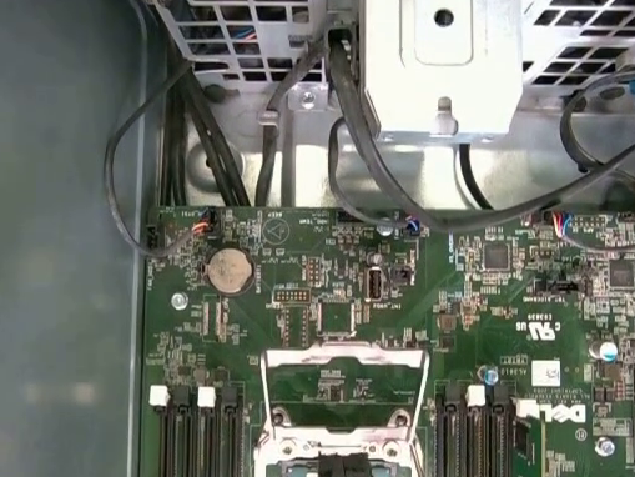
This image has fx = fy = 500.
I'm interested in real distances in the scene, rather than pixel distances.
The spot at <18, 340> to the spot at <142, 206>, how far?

~10.4 cm

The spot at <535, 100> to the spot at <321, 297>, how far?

~14.6 cm

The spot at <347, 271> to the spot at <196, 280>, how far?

~6.9 cm

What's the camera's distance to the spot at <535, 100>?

~25.1 cm

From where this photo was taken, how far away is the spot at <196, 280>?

~22.6 cm

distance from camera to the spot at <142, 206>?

~22.6 cm

